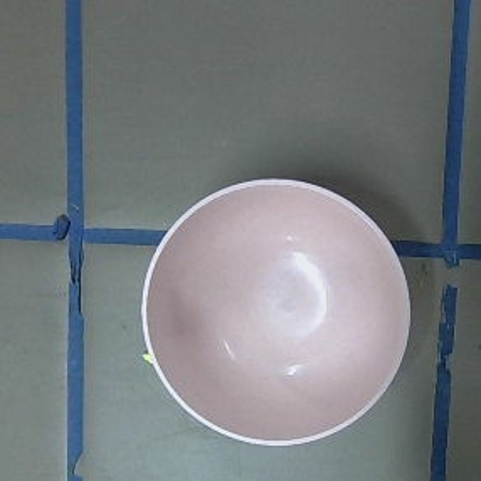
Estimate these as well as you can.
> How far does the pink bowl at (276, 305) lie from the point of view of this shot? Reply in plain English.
Looking through the camera, the pink bowl at (276, 305) is about 0.495 meters away.
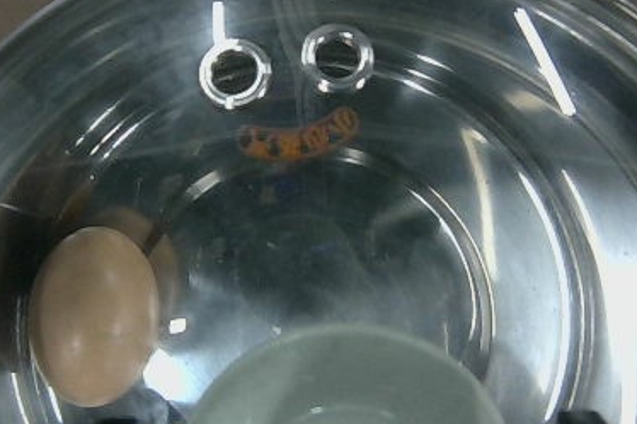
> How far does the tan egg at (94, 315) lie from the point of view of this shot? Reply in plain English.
Looking through the camera, the tan egg at (94, 315) is about 0.250 meters away.
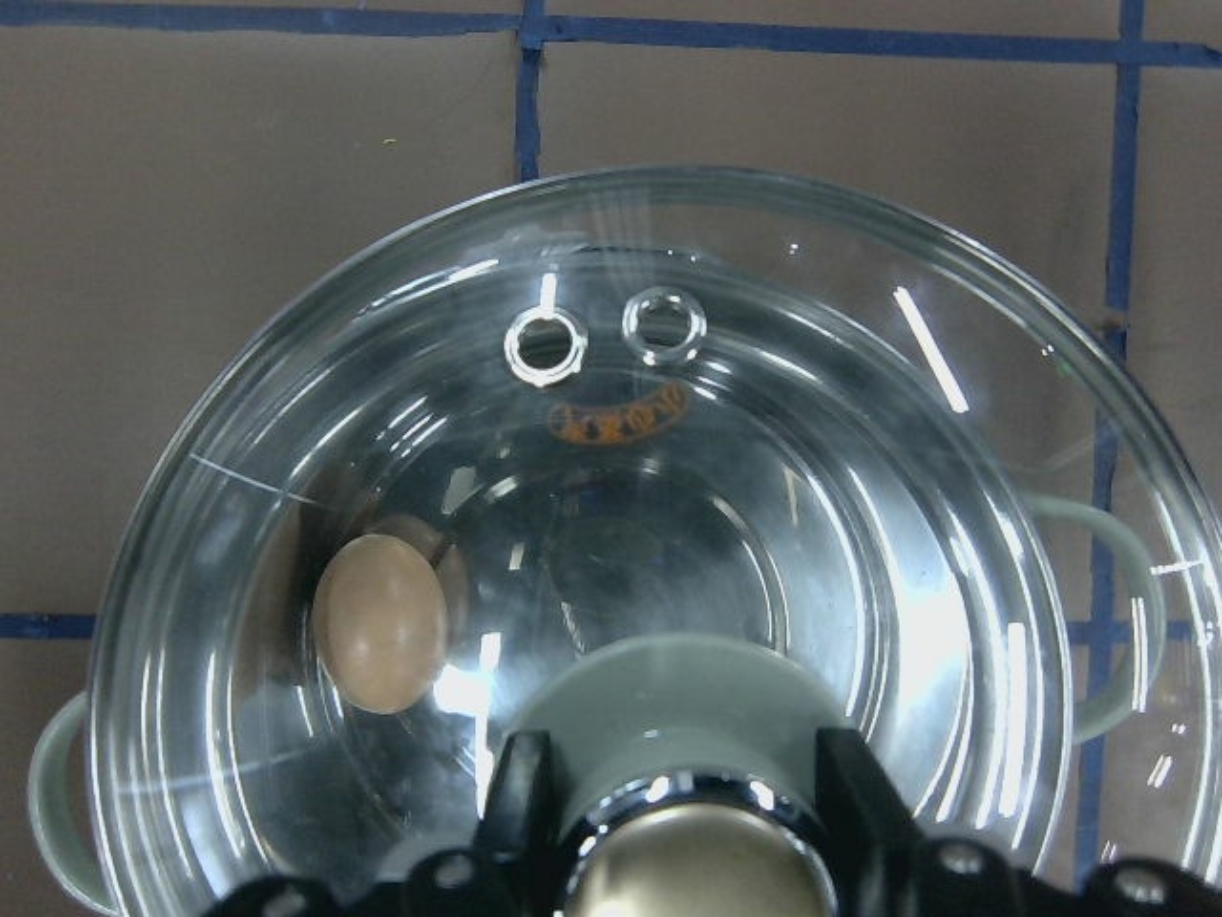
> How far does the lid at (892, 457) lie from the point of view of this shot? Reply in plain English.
Looking through the camera, the lid at (892, 457) is about 0.241 meters away.
